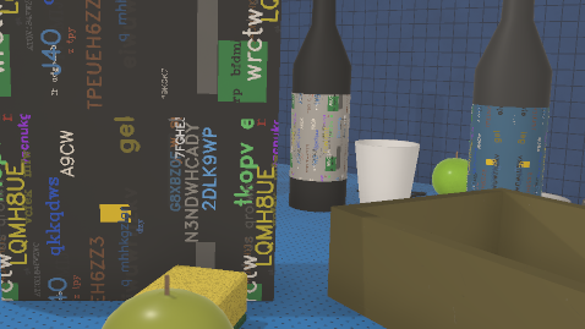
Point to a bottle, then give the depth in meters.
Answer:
[320,108], 0.811 meters

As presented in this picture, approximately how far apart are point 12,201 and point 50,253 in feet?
0.161

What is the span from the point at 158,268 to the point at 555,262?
0.336 metres

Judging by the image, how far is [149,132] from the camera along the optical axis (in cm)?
48.4

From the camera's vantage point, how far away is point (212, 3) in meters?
0.473

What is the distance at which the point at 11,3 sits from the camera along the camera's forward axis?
460 millimetres

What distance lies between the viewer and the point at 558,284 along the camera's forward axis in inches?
13.66

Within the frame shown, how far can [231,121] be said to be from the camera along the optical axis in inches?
19.22

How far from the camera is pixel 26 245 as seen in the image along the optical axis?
0.488 metres

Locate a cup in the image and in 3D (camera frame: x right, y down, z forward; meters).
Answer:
(386, 169), at (0.109, 0.006, 0.763)

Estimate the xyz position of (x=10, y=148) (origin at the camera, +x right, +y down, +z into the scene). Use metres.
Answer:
(-0.210, -0.012, 0.476)

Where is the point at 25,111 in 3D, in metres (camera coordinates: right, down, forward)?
(-0.198, -0.039, 0.473)

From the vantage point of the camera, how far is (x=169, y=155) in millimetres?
488

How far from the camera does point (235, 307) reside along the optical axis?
44.4 cm

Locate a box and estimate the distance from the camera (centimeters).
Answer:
(134, 88), 47.8 centimeters
